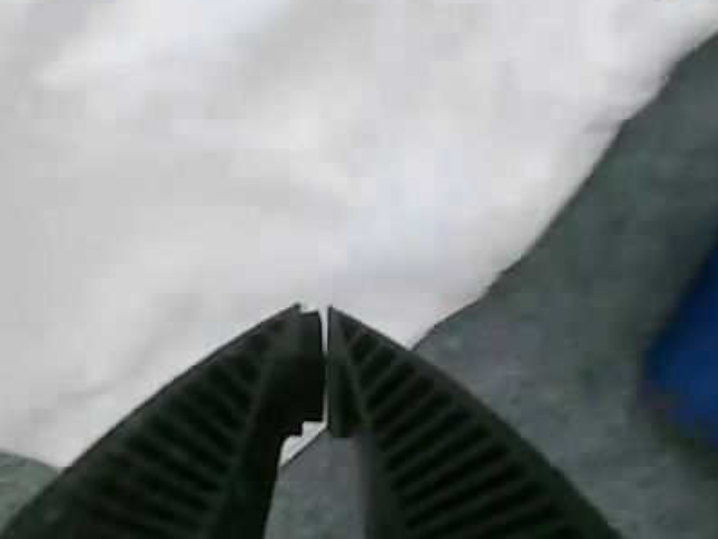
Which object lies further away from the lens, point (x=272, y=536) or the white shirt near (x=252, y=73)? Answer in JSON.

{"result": "point (x=272, y=536)"}

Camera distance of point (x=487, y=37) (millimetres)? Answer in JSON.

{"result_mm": 178}

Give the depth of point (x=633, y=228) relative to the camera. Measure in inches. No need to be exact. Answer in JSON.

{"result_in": 8}

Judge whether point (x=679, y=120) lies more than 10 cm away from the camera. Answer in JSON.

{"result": true}

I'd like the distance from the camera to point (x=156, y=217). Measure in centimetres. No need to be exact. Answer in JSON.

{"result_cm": 19}

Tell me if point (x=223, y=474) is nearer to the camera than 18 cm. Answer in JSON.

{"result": true}

